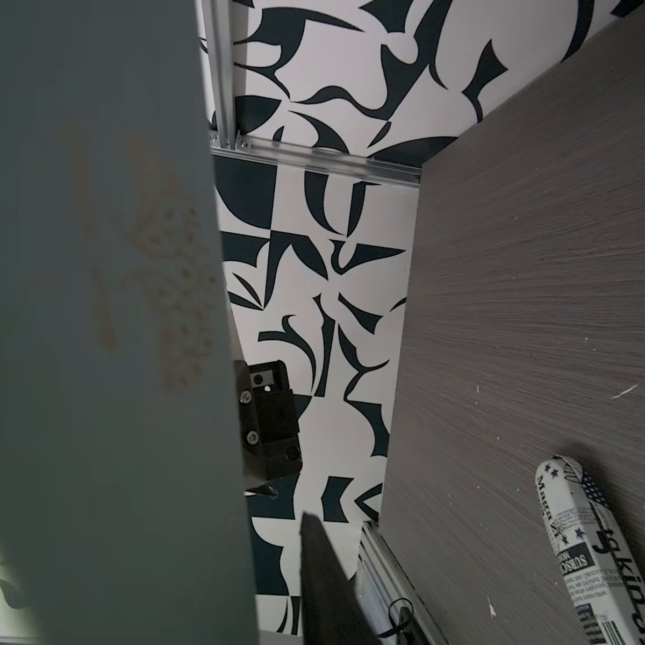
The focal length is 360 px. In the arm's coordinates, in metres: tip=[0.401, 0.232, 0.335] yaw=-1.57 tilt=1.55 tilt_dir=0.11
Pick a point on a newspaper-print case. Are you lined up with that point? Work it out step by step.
Newspaper-print case: pixel (585, 551)
Going straight down, the gripper lands: right of the picture
Gap right in the picture ≈ -0.160 m
Gap up in the picture ≈ 0.102 m
Picture right, in the arm's axes = (cos(yaw), sin(yaw)) = (cos(-1.57), sin(-1.57)) = (0.001, -1.000)
Picture up, in the arm's axes = (-sin(yaw), cos(yaw)) = (1.000, 0.001)
Move = gap right * picture right + gap up * picture up = -0.160 * (0.001, -1.000) + 0.102 * (1.000, 0.001) = (0.102, 0.160) m
Target = tip + move = (0.401, 0.232) + (0.102, 0.160) = (0.503, 0.392) m
Length of the move = sqrt(0.102^2 + 0.160^2) = 0.190 m
Lined up (within 0.02 m)? 0.190 >= 0.02, so no
